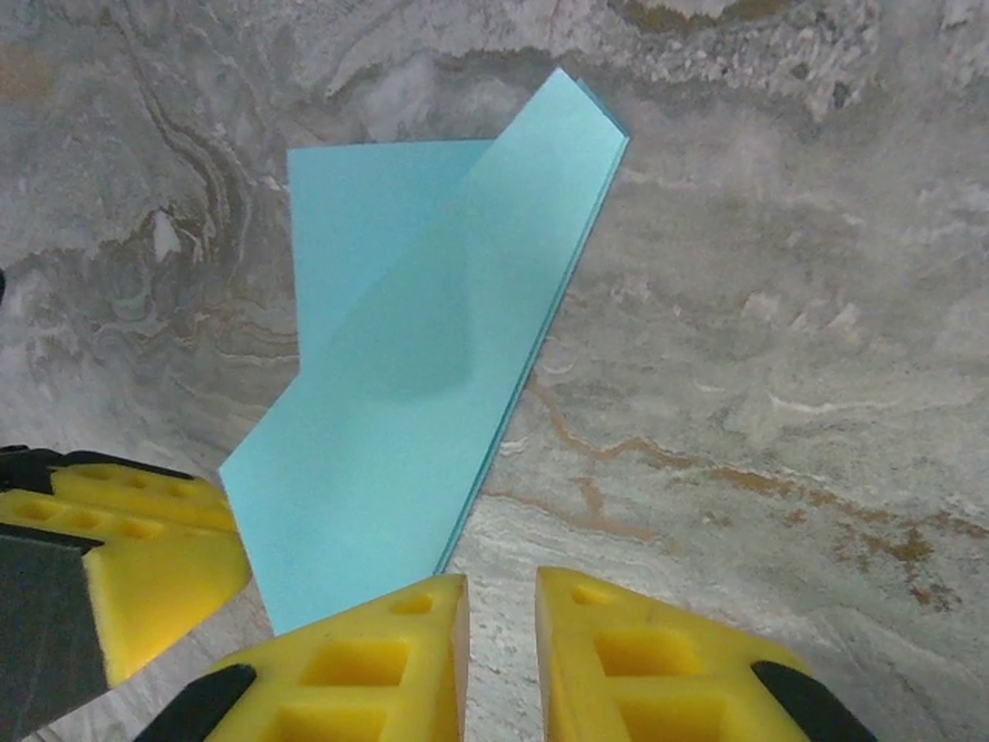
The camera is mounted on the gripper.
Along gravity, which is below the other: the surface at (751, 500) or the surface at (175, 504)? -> The surface at (751, 500) is lower.
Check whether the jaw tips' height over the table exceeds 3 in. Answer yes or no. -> No.
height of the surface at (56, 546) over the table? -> Its height is 2.5 in.
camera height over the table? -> It's 3.9 in up.
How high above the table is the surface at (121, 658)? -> Its height is 2.2 in.
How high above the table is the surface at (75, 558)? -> It's 2.4 in up.
